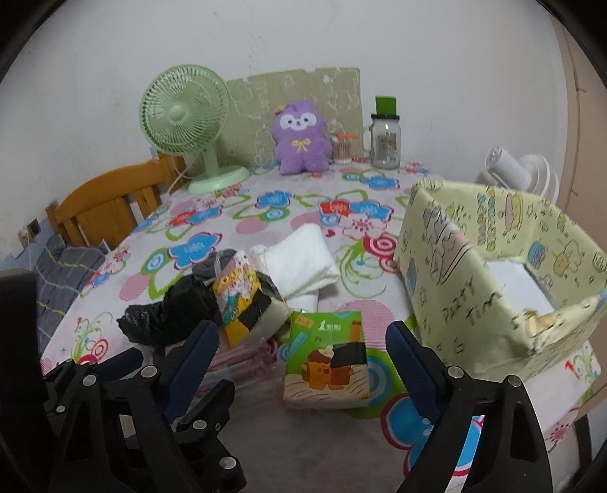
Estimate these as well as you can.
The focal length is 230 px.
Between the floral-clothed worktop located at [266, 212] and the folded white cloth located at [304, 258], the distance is 20 cm.
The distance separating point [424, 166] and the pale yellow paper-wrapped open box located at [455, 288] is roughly 57 cm.
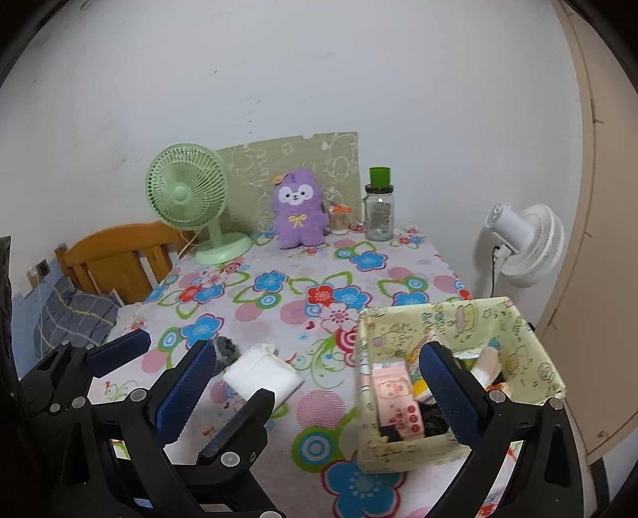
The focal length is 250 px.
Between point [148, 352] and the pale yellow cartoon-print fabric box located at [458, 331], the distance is 48 cm.
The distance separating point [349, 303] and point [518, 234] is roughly 58 cm.
